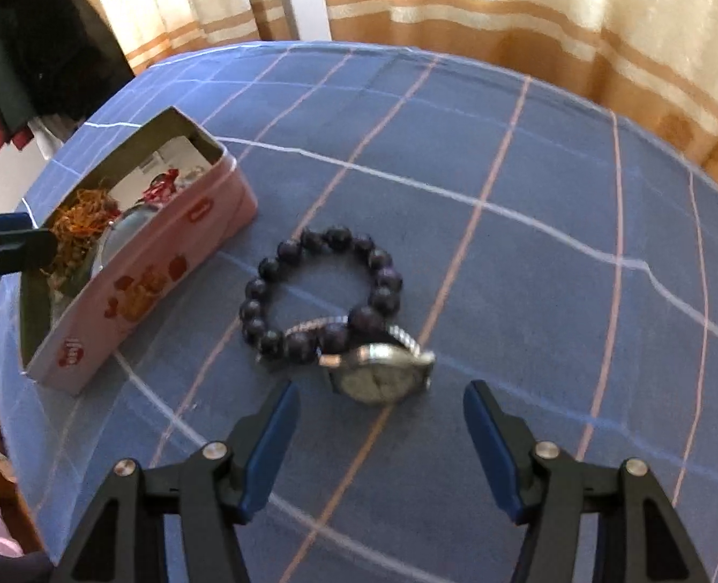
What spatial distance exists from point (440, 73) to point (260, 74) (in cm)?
19.5

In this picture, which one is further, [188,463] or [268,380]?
[268,380]

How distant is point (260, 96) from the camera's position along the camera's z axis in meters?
0.271

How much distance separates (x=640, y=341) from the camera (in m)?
0.123

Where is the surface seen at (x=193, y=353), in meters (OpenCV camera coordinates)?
(-0.090, 0.032, 0.159)

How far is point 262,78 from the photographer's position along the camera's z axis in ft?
0.952

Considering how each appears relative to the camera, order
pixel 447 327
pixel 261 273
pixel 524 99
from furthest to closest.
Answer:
pixel 524 99 > pixel 261 273 > pixel 447 327

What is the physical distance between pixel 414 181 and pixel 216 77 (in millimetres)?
320

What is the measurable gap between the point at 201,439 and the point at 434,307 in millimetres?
132

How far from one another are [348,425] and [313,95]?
264 mm

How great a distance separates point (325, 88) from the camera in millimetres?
258

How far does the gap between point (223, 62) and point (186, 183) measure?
0.854 feet

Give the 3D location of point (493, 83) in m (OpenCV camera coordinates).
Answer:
(0.117, -0.188, 0.232)

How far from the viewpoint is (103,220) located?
194 mm

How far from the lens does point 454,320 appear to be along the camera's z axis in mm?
147

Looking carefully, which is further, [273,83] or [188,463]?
[273,83]

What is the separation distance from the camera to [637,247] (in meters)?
0.147

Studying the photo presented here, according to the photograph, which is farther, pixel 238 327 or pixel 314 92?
pixel 314 92

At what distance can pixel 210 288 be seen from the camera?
17.6 centimetres

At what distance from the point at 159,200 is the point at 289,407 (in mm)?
183

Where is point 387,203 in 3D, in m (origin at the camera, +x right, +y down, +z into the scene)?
(0.016, -0.051, 0.185)

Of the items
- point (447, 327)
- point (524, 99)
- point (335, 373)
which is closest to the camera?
point (335, 373)

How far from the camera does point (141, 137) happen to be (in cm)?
22.0
